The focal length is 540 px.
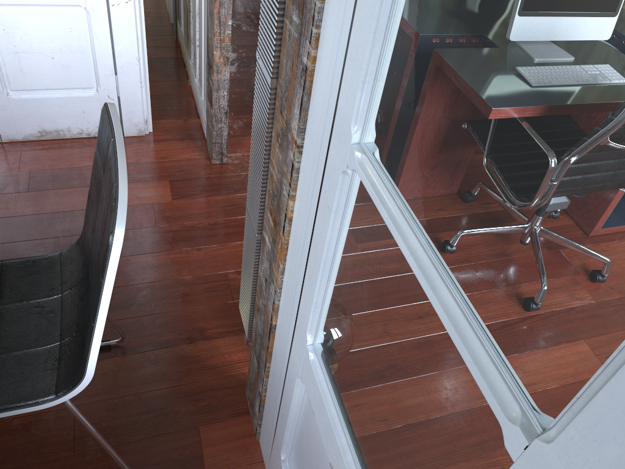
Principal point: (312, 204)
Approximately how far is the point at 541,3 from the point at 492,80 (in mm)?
73

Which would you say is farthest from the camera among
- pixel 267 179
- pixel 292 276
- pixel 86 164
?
pixel 86 164

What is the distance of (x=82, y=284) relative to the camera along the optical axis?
1.29 meters

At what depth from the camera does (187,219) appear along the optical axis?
87.7 inches

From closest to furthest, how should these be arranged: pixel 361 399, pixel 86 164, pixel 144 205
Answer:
1. pixel 361 399
2. pixel 144 205
3. pixel 86 164

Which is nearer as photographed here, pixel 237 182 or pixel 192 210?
pixel 192 210

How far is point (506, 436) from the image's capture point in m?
0.44

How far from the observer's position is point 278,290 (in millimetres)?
1132

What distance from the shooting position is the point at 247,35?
360 centimetres

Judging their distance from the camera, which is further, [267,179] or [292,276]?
[267,179]

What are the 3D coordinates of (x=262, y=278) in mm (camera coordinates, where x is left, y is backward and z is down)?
(116, -1264, 173)

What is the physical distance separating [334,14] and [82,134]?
6.97 feet

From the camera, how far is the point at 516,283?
0.44 m

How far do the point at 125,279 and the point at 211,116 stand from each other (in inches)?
32.3

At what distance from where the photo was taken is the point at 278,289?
1130 mm

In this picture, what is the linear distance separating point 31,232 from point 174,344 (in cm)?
76

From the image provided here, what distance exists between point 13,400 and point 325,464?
65cm

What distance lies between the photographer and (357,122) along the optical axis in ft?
2.25

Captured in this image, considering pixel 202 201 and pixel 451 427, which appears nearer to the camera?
pixel 451 427

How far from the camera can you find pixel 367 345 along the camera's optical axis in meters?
0.75

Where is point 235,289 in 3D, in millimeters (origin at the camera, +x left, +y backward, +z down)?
(282, -1989, 312)

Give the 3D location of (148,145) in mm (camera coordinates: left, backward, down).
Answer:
(777, -2561, -278)

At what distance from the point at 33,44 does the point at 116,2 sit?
0.39 meters
